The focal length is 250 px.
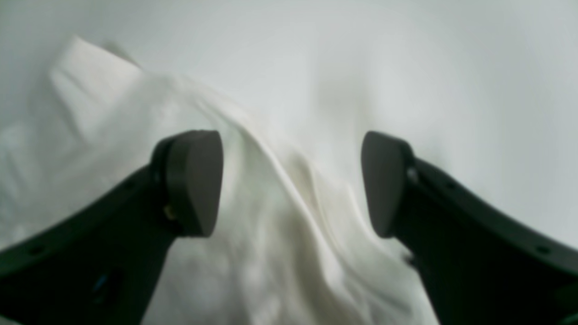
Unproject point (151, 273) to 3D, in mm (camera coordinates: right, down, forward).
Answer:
(-40, 32, 72)

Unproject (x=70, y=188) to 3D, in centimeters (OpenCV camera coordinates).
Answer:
(-16.8, 2.0, 19.3)

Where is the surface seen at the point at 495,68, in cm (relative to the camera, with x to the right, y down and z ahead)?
(13.7, -6.2, 16.4)

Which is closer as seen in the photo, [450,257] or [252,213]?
[450,257]

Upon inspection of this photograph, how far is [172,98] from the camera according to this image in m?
0.201

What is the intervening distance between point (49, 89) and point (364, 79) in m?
0.270

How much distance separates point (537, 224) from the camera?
13.8 centimetres

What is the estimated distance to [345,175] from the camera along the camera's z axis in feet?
0.529

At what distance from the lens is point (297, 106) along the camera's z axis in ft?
0.588

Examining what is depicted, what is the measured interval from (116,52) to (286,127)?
0.173 m

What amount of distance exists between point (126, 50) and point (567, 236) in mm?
336

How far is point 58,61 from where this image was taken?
229 millimetres

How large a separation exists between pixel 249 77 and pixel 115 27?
0.480 ft

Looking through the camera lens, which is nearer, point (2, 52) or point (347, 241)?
point (347, 241)

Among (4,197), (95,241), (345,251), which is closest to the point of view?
(95,241)

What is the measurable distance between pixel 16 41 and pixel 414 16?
37.8 cm

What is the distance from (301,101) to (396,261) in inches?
4.65

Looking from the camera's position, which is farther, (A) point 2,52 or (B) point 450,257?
(A) point 2,52

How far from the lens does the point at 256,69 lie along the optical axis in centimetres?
19.3

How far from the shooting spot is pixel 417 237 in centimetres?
7.2

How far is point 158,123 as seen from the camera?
0.649 ft

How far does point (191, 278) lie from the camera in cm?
15.9

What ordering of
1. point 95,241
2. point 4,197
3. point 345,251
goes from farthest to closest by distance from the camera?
point 4,197 → point 345,251 → point 95,241
